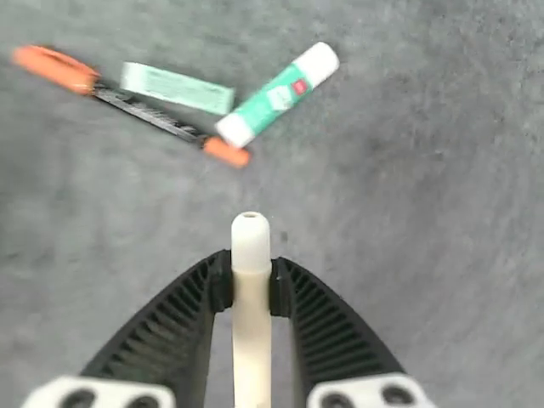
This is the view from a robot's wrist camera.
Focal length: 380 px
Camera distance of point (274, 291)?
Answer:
0.125 m
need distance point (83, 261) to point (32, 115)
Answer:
0.094 m
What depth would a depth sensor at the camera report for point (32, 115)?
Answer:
0.232 m
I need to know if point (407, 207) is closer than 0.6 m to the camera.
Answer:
yes
